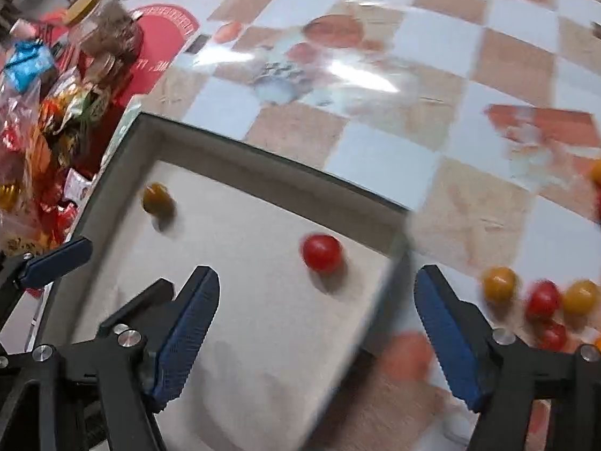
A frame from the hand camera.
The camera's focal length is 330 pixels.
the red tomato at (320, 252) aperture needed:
22 mm.
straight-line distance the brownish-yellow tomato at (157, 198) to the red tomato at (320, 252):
125 mm.
